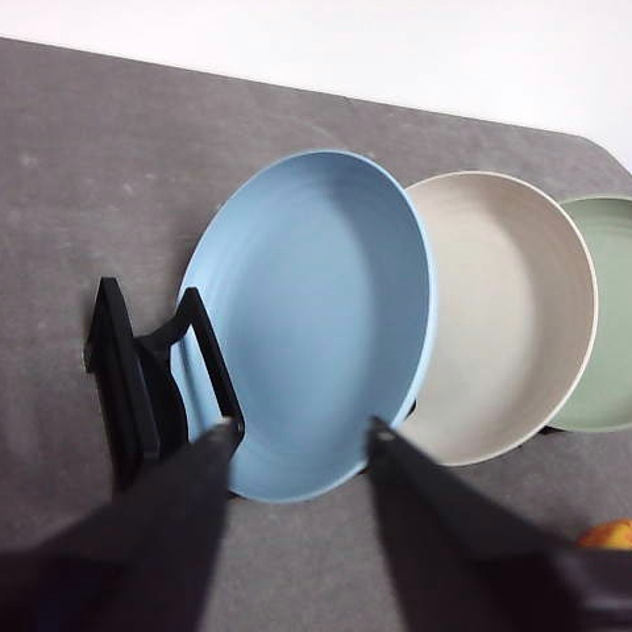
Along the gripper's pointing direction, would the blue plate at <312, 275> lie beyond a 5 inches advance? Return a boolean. True
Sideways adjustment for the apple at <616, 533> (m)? 0.216 meters right or so.
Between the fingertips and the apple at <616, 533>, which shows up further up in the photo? The fingertips are further up in the photo.
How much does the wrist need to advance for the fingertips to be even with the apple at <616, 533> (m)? Roughly 0.219 meters.
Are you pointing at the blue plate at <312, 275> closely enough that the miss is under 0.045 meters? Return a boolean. True
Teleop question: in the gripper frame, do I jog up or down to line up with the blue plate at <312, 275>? It's down.
